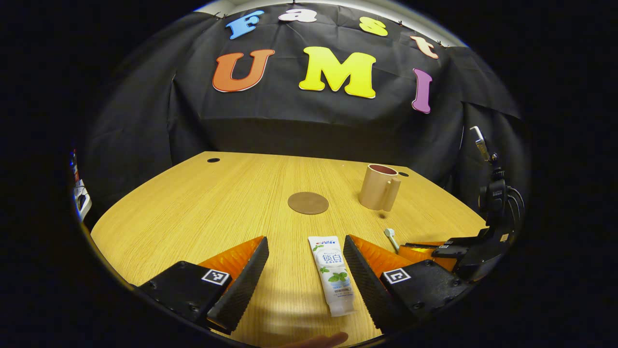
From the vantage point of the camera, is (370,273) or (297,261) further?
(297,261)

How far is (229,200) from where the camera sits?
0.984 feet

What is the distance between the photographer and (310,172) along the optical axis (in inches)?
19.88

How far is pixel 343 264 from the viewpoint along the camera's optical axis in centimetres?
16.9

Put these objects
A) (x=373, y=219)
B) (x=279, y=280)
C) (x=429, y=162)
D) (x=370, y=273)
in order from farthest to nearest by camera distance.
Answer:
1. (x=429, y=162)
2. (x=373, y=219)
3. (x=279, y=280)
4. (x=370, y=273)

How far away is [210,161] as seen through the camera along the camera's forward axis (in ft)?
1.655

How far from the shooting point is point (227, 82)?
478 millimetres

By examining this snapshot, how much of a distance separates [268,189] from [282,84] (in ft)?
1.612

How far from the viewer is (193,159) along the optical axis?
19.63 inches

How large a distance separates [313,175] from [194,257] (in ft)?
1.330

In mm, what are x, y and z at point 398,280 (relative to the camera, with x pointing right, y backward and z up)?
(52, -57, -65)

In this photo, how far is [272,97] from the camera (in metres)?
0.536

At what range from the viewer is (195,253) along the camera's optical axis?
6.12 inches

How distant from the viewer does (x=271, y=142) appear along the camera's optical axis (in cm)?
62.0

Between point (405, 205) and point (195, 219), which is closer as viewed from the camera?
point (195, 219)

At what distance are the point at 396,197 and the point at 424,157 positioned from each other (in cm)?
50.4

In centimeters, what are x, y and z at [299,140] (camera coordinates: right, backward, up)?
(-2.9, -62.6, 17.8)

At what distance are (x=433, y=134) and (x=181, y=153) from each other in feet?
4.250

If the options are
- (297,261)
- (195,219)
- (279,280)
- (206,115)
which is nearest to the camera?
(279,280)

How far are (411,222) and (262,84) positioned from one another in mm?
729

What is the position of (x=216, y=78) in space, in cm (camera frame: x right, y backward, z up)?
(-40.2, -45.7, 50.9)

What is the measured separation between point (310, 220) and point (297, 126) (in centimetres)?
45.7

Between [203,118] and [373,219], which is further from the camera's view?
[203,118]
